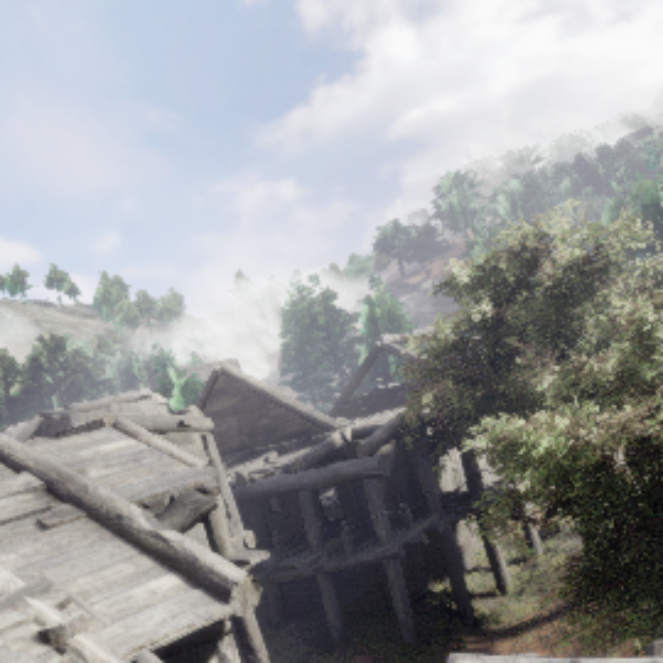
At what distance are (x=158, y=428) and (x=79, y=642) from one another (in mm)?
7927

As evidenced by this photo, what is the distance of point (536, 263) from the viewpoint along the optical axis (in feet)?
62.7

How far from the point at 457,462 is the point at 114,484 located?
1639cm

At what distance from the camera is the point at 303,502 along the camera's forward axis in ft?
70.7

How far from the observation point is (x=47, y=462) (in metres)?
12.2

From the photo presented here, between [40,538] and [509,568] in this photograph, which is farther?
[509,568]

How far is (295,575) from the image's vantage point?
21542mm

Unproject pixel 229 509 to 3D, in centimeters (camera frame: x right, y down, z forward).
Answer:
(-224, 391, 1650)

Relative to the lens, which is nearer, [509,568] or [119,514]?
[119,514]

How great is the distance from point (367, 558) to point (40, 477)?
9747 mm

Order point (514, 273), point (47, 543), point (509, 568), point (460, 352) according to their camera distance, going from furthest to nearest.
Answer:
point (509, 568) > point (460, 352) > point (514, 273) > point (47, 543)

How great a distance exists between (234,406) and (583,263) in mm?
12649

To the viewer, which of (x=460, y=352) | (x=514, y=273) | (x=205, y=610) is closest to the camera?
(x=205, y=610)

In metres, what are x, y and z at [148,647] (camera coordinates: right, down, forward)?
(-2.09, 3.59, 8.29)

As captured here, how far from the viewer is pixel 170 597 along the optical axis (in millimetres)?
9352

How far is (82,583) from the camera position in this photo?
31.0 feet

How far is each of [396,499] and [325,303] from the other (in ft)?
98.5

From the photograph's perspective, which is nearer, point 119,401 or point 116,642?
point 116,642

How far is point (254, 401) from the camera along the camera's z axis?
84.7ft

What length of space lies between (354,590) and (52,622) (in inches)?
633

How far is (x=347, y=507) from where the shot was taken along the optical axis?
2332 centimetres

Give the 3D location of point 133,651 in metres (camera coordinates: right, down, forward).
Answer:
(-2.22, 3.59, 8.14)

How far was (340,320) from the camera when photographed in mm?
53815
